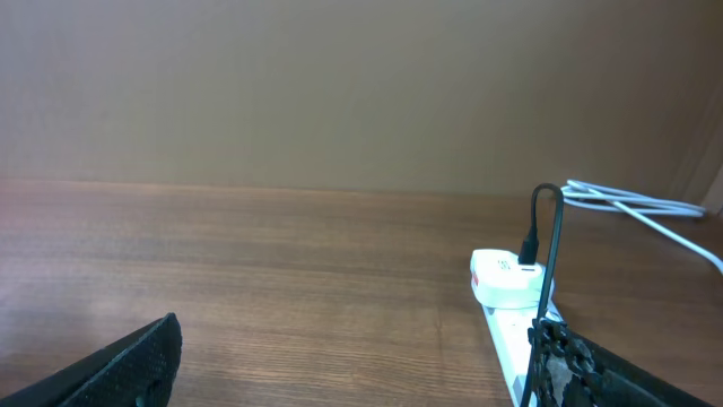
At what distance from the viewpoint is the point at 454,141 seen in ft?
2.00

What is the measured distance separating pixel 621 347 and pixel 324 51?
20.46 inches

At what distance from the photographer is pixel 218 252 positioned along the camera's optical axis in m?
0.47

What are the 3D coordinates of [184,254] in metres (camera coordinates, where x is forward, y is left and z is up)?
(0.459, 0.218, -0.066)

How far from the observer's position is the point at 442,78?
56.6cm

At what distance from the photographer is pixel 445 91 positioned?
57.3cm

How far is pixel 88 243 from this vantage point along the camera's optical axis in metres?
0.48

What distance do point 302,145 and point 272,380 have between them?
407 mm

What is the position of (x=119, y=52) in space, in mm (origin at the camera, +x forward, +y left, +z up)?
(573, 377, 237)

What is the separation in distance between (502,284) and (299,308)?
0.20 m

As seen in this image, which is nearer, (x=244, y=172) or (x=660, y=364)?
(x=660, y=364)

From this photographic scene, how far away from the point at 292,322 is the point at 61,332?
0.21m

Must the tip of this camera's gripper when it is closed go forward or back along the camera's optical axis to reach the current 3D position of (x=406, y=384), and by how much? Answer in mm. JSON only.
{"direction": "forward", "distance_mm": 203}

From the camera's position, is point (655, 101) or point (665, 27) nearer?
point (665, 27)

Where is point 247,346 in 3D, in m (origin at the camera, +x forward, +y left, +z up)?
(0.329, 0.099, -0.130)

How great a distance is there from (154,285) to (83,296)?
0.07 metres

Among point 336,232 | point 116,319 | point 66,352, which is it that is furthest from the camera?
point 336,232

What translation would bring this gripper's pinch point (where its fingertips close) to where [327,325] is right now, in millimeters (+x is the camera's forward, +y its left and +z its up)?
(261, 30, -84)

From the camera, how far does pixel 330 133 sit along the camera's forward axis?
24.11 inches

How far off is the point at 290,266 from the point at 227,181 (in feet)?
0.95

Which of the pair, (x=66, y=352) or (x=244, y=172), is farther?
(x=244, y=172)

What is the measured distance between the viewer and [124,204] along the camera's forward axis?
1.921ft

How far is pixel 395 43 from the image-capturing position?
1.796ft

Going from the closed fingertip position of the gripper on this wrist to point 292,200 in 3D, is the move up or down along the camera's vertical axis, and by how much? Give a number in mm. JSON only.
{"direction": "up", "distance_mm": 38}

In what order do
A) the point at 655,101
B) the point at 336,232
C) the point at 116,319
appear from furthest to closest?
the point at 655,101
the point at 336,232
the point at 116,319

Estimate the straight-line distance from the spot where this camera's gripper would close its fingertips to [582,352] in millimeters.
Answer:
51

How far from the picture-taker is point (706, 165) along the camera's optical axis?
0.60 meters
